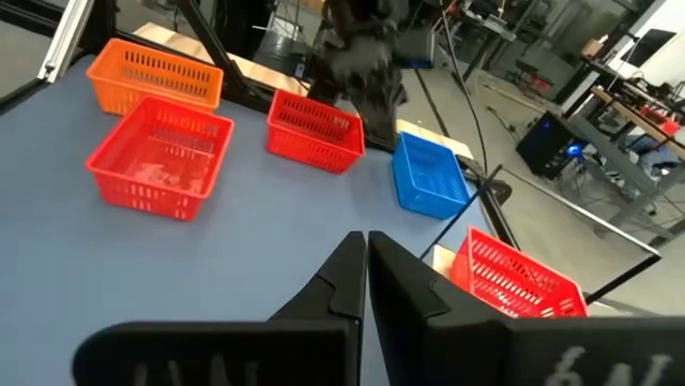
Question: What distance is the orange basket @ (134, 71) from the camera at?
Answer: The camera is 50.2 cm from the orange basket @ (134, 71).

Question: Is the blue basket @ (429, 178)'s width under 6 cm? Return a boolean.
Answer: false

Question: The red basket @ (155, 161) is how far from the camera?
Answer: Looks like 42.8 cm.

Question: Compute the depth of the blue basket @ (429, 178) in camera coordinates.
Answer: The blue basket @ (429, 178) sits about 64.9 cm away.

